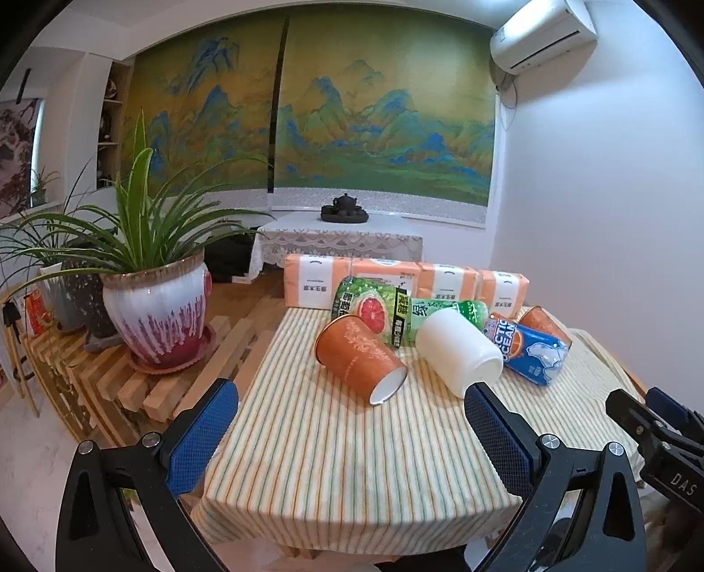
Prompt: How far does the spot at (390, 443) lie from the point of view of this shot?
Response: 8.9 inches, roughly.

Prompt: Can you tell how far the spot at (304, 451) is from the camera?
Response: Roughly 8.3 inches.

Prompt: how far away is the spot at (425, 527) from the camera in this shot
Response: Roughly 5.9 inches from the viewpoint.

Prompt: dist the spot at (536, 388) to the spot at (425, 527)?
Response: Best guess: 9.7 inches.

Prompt: Tell me the distance between the camera and the spot at (536, 388).
Response: Close to 11.5 inches.

Prompt: If I'm looking through this camera, how far away is the spot at (176, 100)?
Response: 56.1 inches, roughly.

Prompt: The spot at (290, 191) is how far from the camera?
Response: Close to 68.5 inches.

